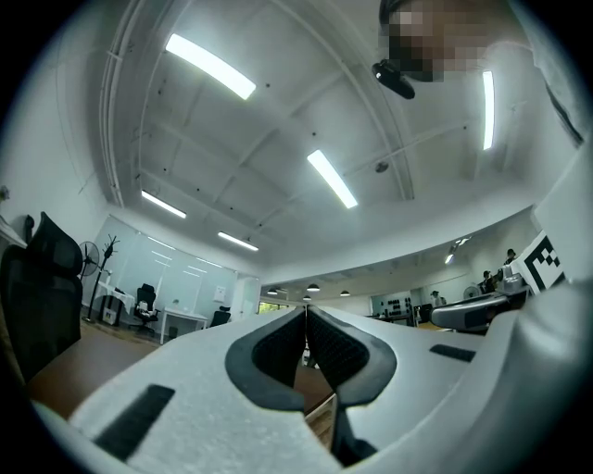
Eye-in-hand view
larger camera distance pixel (x=183, y=305) or pixel (x=301, y=151): pixel (x=183, y=305)
pixel (x=191, y=154) range from camera (metres): 2.28
range pixel (x=219, y=253) to pixel (x=271, y=236) (metres): 1.82
pixel (x=375, y=305) z distance from camera (metres): 4.81
